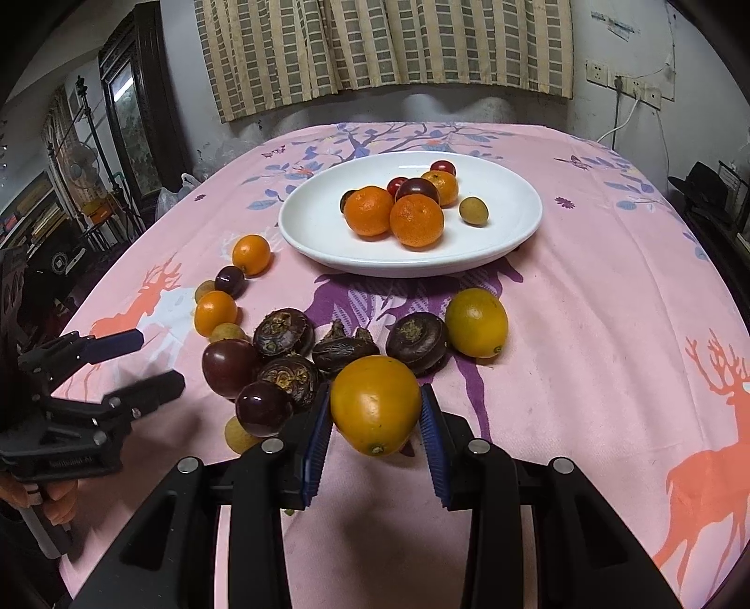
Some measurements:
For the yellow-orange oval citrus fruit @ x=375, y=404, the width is 3.6 cm.
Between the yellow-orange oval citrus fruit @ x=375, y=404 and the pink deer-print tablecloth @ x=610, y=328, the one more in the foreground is the yellow-orange oval citrus fruit.
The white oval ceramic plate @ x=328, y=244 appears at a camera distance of 25.6 cm.
